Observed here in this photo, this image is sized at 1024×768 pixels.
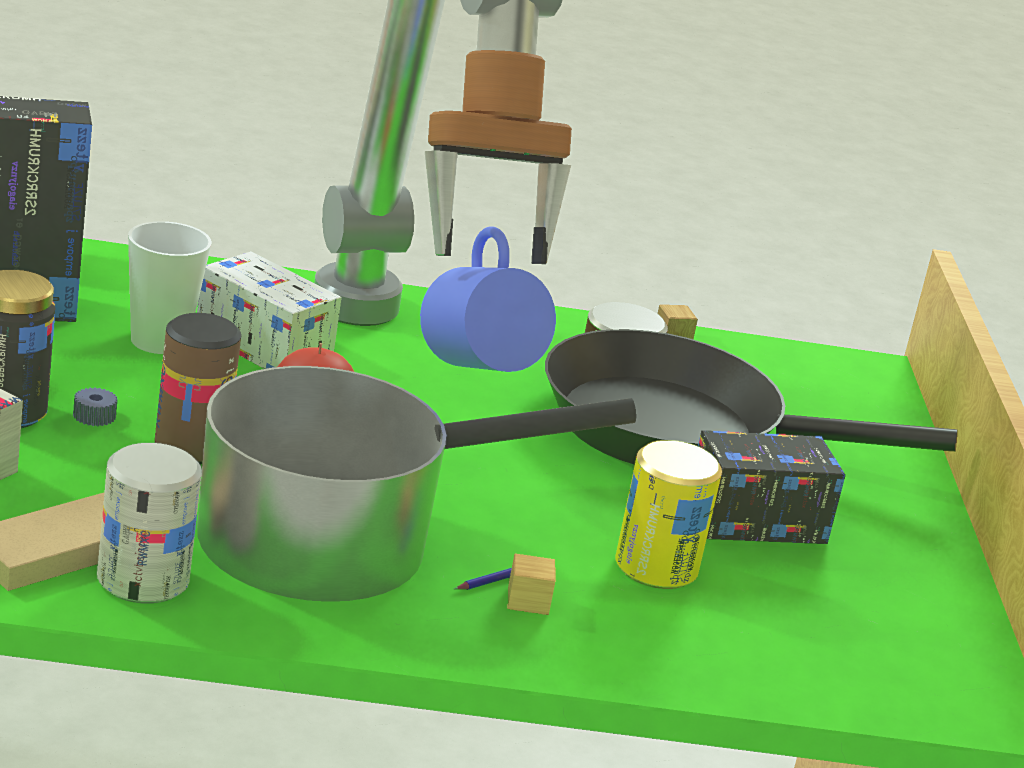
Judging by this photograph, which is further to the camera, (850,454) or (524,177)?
(524,177)

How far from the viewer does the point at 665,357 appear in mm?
2284

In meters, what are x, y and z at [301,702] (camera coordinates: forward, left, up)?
(2.870, 0.272, -0.411)

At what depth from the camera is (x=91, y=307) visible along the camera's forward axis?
2229 mm

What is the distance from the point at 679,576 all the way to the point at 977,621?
0.895 feet

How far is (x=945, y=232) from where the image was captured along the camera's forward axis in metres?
4.787

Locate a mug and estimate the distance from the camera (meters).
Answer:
(488, 313), 1.936 meters

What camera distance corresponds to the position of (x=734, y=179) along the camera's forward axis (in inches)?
191.70

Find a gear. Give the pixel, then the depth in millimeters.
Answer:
[95,406], 2007 millimeters

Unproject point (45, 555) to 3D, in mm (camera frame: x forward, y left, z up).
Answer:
(1769, 371, -137)

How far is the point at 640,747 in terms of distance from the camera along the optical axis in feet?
9.523

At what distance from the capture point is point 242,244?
413.2 cm

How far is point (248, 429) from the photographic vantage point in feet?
6.328

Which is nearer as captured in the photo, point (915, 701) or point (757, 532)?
point (915, 701)

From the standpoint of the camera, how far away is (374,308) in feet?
7.491

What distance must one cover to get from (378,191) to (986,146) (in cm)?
339.6

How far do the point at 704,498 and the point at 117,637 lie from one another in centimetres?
50.6

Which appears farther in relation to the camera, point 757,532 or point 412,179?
point 412,179

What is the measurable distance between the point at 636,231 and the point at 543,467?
246.4 centimetres
